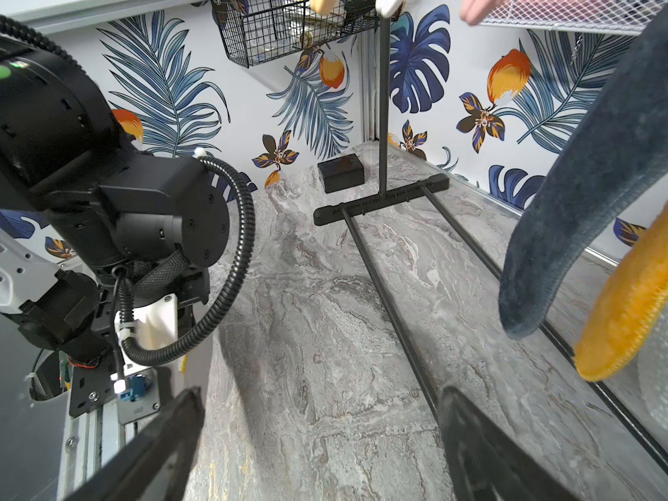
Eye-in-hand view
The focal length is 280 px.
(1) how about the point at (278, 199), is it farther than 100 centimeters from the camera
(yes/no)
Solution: No
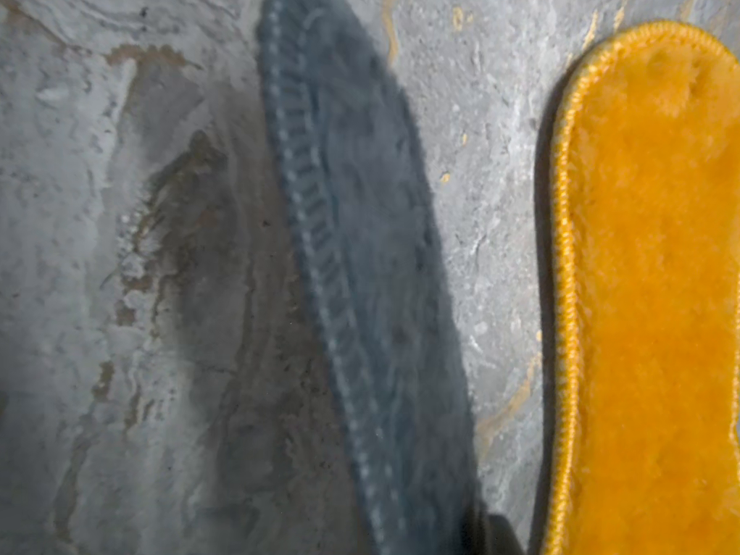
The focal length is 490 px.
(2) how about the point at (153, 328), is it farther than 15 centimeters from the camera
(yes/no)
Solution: No
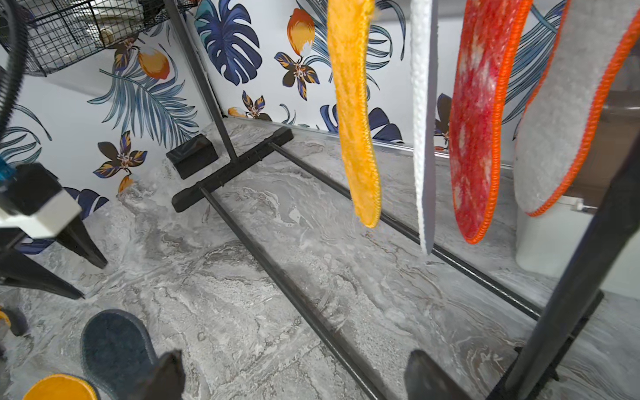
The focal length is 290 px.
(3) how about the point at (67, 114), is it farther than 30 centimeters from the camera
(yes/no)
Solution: Yes
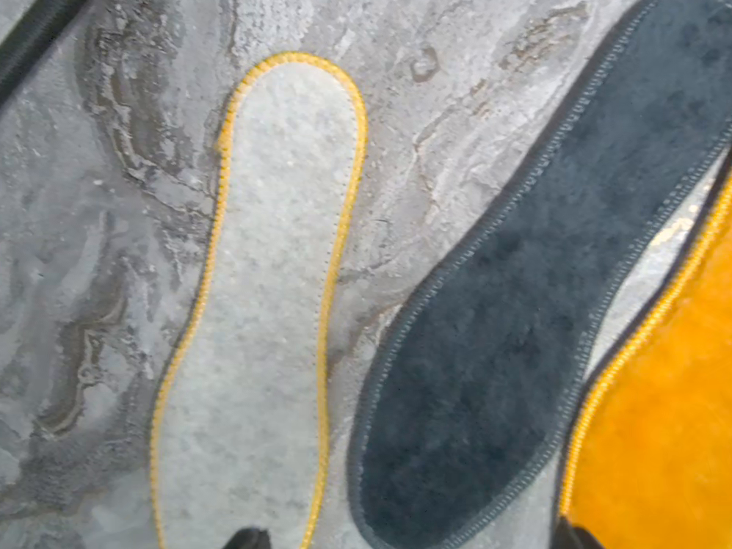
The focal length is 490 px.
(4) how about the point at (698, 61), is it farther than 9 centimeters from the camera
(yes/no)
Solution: Yes
